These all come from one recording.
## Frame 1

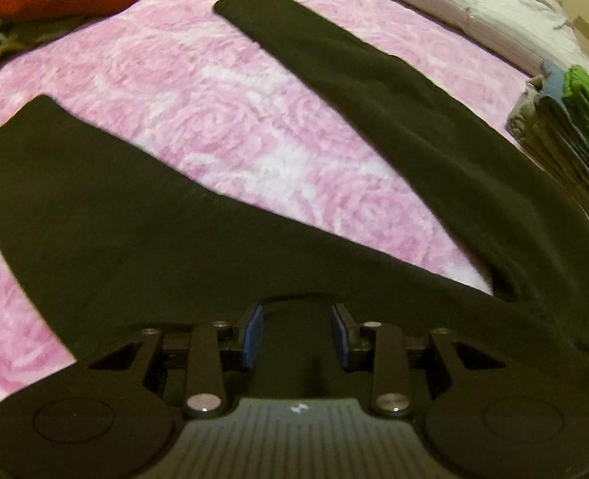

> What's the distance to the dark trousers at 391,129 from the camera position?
33.5 cm
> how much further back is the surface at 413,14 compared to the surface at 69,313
36.7 cm
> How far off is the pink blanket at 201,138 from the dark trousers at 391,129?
20.5 cm
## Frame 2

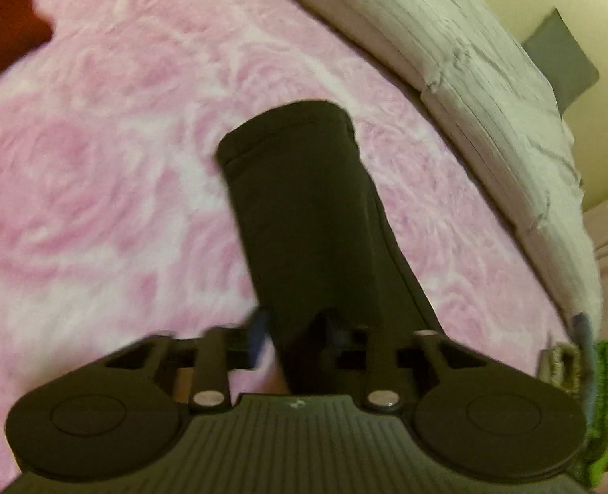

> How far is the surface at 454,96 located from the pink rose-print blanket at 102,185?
42.9 cm
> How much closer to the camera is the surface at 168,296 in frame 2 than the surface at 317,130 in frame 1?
19.0 cm
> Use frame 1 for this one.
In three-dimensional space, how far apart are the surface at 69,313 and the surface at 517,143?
59.1 cm
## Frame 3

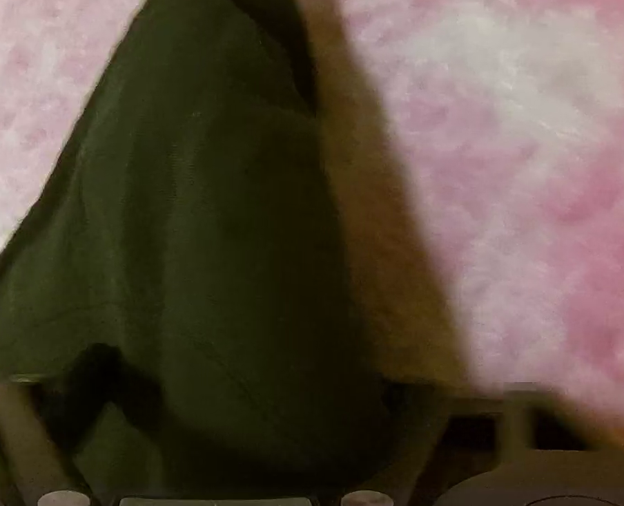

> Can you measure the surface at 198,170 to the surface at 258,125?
1.7 cm
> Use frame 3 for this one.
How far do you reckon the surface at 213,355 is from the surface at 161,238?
3.5 cm
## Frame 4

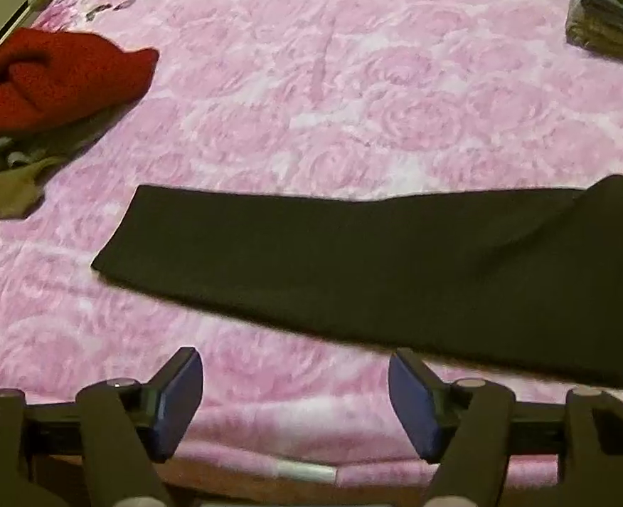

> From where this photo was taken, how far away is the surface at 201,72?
78.2 cm
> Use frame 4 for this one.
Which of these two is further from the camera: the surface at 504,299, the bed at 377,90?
The bed at 377,90
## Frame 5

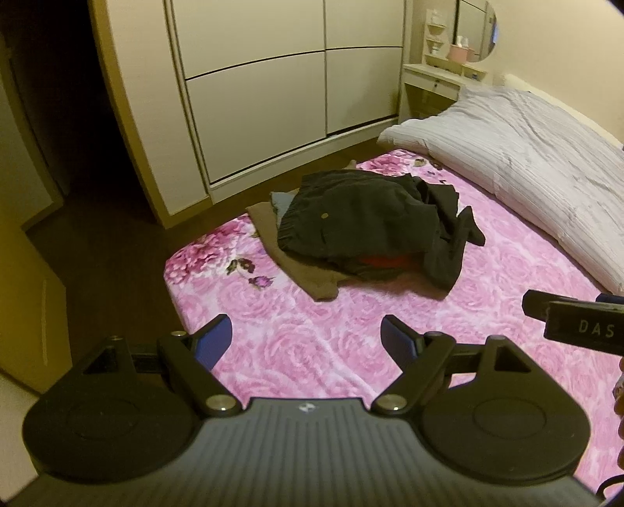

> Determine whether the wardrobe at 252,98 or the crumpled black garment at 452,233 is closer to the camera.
The crumpled black garment
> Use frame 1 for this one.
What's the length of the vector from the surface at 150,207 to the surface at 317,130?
18.7 cm
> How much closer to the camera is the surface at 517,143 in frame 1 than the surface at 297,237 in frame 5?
23.1 cm
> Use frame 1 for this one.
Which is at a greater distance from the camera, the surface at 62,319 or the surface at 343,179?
The surface at 343,179
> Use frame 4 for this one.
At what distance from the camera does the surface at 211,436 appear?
45.0 cm
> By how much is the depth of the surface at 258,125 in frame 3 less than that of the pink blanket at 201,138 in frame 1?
18.1 cm
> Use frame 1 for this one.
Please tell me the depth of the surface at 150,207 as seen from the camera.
23.7 cm
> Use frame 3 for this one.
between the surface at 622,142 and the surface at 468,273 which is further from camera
The surface at 468,273
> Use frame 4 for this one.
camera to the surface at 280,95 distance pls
72.4 cm
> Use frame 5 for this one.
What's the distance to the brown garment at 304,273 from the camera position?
61.9 cm
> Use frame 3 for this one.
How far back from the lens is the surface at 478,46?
12.3 cm
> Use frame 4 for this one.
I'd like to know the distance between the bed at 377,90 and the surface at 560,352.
43.5 cm
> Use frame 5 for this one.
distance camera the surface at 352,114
197.3 cm
